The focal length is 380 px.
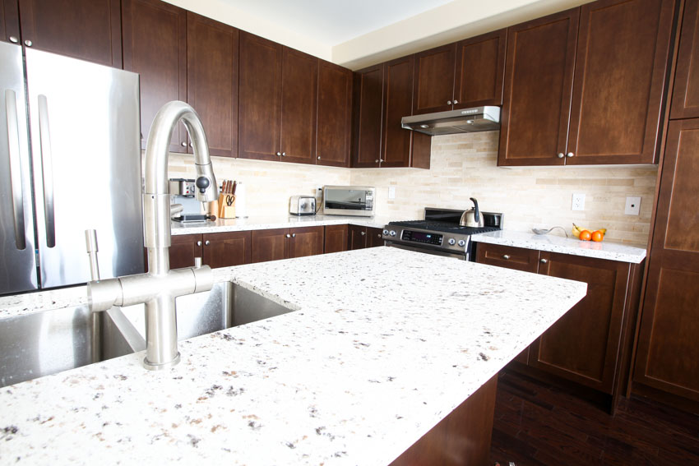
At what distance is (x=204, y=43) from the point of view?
9.01 ft

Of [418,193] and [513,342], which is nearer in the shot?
[513,342]

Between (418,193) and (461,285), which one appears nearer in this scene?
(461,285)

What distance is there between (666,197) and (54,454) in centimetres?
260

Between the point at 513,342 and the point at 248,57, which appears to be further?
the point at 248,57

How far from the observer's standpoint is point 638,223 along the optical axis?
2412 mm

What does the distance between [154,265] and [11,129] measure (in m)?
1.72

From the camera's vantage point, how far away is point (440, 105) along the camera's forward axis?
3043 millimetres

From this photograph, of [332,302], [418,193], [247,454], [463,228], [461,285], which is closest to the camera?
[247,454]

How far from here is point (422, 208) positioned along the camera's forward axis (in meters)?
3.61

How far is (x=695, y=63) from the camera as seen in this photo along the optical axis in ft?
6.33

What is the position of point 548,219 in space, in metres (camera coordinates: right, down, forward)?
(1.48, -0.10, 2.79)

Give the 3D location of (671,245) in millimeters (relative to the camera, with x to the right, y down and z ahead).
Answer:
(1721, 66, 2012)

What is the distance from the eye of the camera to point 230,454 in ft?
1.32

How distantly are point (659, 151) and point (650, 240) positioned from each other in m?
0.49

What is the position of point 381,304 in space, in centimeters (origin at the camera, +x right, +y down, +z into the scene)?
(8, 17, 92)

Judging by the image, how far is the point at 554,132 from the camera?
8.04 ft

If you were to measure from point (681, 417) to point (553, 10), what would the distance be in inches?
103

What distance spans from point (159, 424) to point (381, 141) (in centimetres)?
332

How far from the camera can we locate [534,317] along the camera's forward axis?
2.83ft

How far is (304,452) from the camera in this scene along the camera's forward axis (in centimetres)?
41

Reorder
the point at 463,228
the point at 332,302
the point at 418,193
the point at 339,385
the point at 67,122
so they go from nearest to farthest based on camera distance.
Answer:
the point at 339,385 → the point at 332,302 → the point at 67,122 → the point at 463,228 → the point at 418,193

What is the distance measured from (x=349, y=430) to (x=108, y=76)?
7.17 ft
